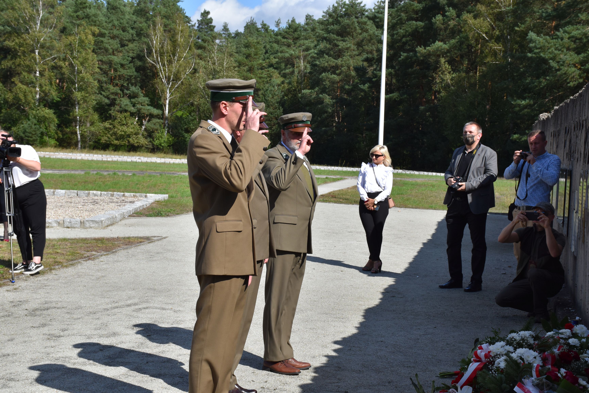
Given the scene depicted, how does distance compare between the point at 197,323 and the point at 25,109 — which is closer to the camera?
the point at 197,323

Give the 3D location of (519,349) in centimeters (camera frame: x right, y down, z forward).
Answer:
(139, 95, 326)

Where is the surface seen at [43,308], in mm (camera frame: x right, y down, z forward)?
(-2794, 1244, 5879)

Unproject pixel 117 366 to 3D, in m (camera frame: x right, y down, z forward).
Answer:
(-1.42, 1.37, 4.25)

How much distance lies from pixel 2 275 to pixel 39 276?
1.66 feet

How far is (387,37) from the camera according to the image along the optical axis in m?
52.8

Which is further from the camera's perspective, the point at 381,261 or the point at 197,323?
the point at 381,261

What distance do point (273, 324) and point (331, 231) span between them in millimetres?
8450

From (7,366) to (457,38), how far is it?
48694 millimetres

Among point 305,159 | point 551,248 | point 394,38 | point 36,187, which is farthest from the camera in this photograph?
point 394,38

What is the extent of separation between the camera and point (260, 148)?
298 cm

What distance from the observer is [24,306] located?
5949mm

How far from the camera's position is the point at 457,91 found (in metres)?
47.5

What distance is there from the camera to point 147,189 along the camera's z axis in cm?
2047

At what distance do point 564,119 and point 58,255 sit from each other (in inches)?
326

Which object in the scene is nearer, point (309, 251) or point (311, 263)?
point (309, 251)

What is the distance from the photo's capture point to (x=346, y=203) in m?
19.1

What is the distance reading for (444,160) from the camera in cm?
5166

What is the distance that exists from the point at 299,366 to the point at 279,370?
17cm

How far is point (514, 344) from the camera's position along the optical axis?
349 centimetres

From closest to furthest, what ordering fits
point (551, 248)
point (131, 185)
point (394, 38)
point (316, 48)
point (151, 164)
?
point (551, 248)
point (131, 185)
point (151, 164)
point (394, 38)
point (316, 48)

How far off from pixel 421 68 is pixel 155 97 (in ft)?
108

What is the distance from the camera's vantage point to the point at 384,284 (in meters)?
7.54
